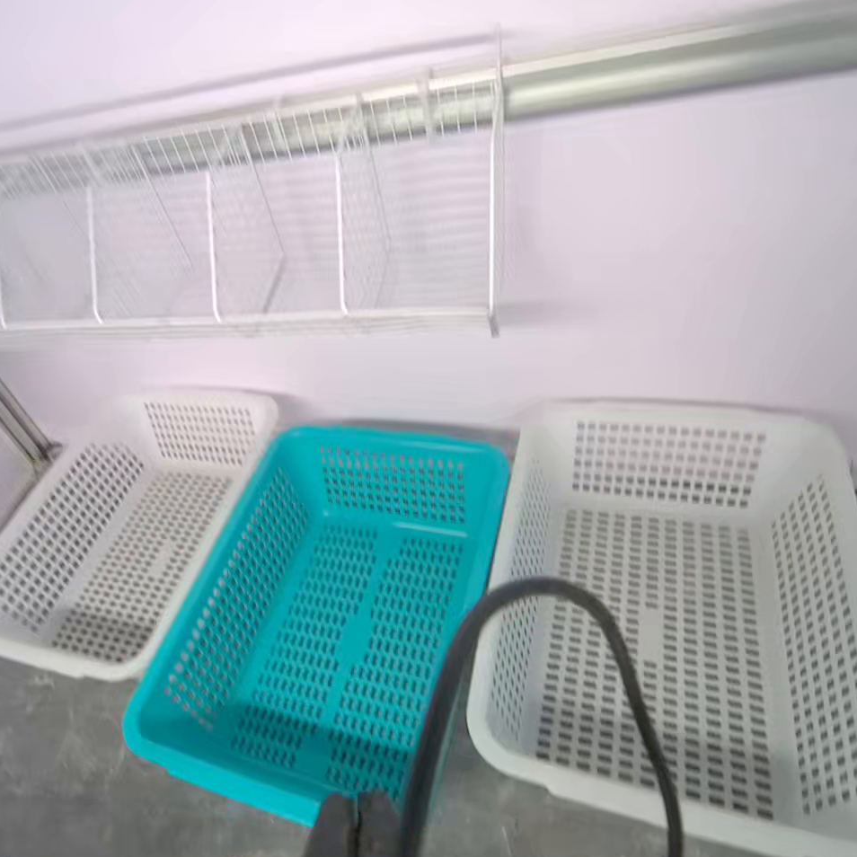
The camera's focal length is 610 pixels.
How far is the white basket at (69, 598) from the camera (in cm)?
69.2
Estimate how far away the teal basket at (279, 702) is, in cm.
53.9
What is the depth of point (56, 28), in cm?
52.3
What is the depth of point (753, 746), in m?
0.476
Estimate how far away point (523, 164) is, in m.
0.511
